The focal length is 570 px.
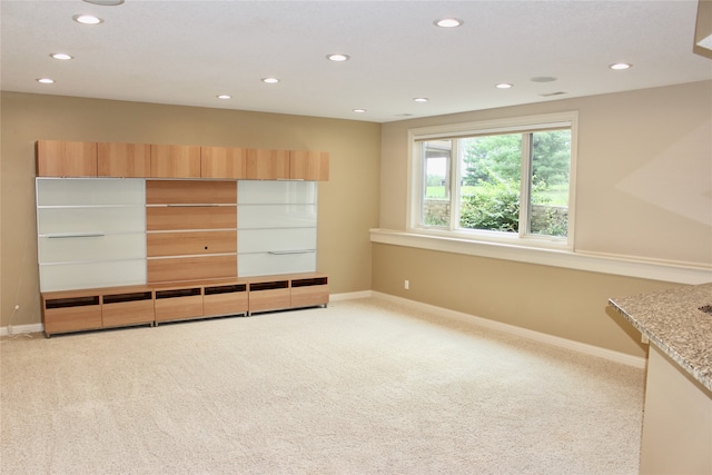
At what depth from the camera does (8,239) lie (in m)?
5.59

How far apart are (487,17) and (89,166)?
426cm

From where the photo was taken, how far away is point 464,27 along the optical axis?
309 centimetres

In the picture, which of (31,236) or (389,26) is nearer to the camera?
(389,26)

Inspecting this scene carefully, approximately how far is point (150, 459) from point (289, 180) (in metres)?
4.32

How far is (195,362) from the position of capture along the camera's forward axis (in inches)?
192

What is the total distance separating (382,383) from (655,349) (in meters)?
2.33

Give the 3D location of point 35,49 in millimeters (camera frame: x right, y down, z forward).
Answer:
(-2107, -1234, 3736)

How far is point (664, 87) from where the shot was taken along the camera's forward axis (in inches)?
185

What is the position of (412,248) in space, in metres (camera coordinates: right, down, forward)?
(0.71, 0.14, 7.20)

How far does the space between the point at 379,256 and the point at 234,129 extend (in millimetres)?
2550

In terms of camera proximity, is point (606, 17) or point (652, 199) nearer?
point (606, 17)

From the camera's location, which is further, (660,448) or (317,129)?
(317,129)

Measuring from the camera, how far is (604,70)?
163 inches

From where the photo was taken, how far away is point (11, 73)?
460cm

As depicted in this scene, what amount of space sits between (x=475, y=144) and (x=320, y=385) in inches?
142

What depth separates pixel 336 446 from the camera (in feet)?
11.0

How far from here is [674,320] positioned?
2.33 metres

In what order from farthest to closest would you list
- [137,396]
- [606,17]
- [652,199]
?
[652,199] → [137,396] → [606,17]

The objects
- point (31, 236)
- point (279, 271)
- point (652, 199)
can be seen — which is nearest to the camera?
point (652, 199)

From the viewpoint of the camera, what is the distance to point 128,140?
19.9 ft

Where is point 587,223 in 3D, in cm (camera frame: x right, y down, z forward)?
(217, -14, 533)

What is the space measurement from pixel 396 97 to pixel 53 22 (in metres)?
3.14
